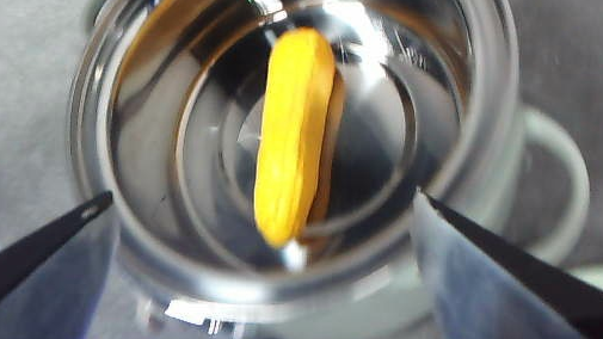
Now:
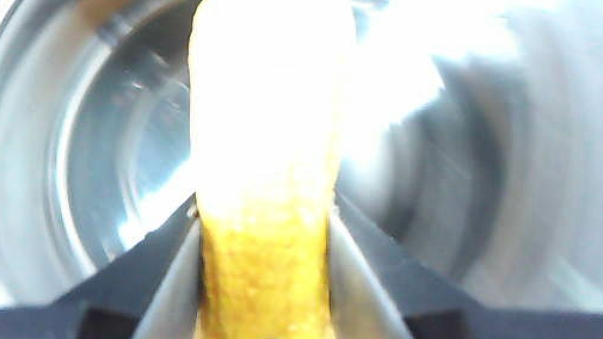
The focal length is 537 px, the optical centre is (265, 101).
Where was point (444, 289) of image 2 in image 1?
on the gripper
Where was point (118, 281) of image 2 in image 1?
on the gripper
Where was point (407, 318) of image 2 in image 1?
on the gripper
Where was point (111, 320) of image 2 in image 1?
on the gripper
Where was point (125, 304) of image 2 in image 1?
on the gripper
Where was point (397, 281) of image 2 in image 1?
on the gripper
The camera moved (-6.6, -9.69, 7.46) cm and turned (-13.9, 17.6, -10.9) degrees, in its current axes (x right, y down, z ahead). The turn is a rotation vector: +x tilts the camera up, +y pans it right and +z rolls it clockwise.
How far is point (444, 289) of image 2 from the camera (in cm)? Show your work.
Same point in image 1: it moves with the camera, so can't triangulate
Depth by eye ~ 8.8 cm
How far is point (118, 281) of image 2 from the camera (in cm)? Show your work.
Same point in image 1: it moves with the camera, so can't triangulate
Depth by eye ~ 8.8 cm
